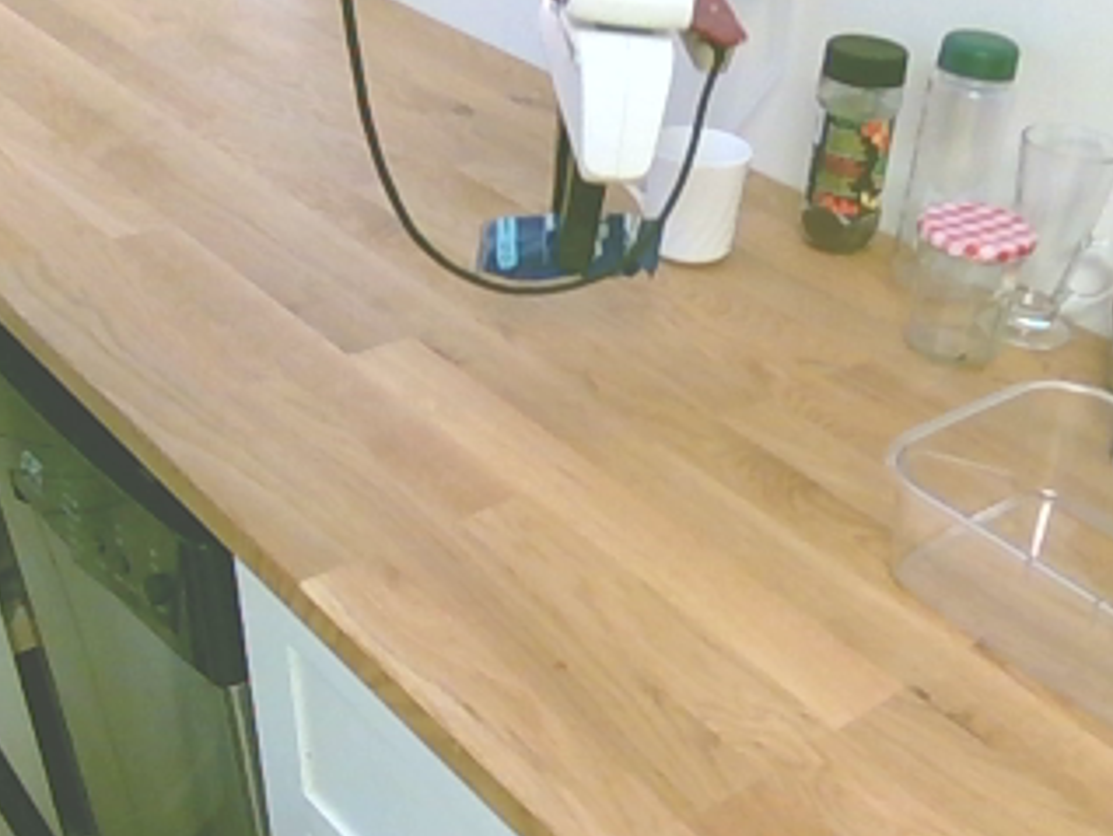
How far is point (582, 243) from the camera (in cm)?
83.3
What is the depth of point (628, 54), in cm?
68.9
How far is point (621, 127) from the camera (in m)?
0.71
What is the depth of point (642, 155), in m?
0.72
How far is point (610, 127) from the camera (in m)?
0.70
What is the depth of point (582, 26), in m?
0.69
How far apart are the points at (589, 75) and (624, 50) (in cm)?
2.2
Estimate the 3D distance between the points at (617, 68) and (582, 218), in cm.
13.8
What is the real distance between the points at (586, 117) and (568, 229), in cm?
12.8
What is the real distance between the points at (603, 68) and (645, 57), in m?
0.02
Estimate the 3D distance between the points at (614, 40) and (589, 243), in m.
0.16
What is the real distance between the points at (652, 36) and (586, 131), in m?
0.06
